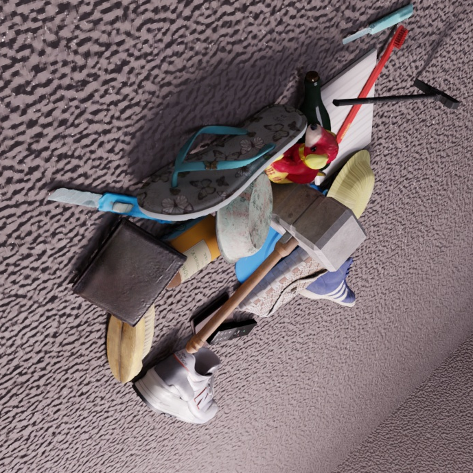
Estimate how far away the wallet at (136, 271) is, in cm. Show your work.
Edge pixels: (154, 236), (102, 309)
Real size across the view ≈ 11.6 cm
Size in pixels = sqrt((154 - 102)^2 + (309 - 236)^2) = 90 px
Focal length ≈ 630 px
Distance = focal length * real size / size in pixels = 630 * 11.6 / 90 = 81.2 cm
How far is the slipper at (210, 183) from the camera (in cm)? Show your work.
Edge pixels: (155, 218), (290, 106)
Real size across the view ≈ 22.4 cm
Size in pixels = sqrt((290 - 155)^2 + (218 - 106)^2) = 175 px
Distance = focal length * real size / size in pixels = 630 * 22.4 / 175 = 80.6 cm
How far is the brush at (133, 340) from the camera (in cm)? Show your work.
Edge pixels: (153, 306), (121, 382)
Real size across the view ≈ 12.3 cm
Size in pixels = sqrt((153 - 121)^2 + (382 - 306)^2) = 82 px
Distance = focal length * real size / size in pixels = 630 * 12.3 / 82 = 94.5 cm
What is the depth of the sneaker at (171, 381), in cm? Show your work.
Edge pixels: (133, 386), (213, 386)
Real size across the view ≈ 14.5 cm
Size in pixels = 213 - 133 = 80 px
Distance = focal length * real size / size in pixels = 630 * 14.5 / 80 = 114.2 cm
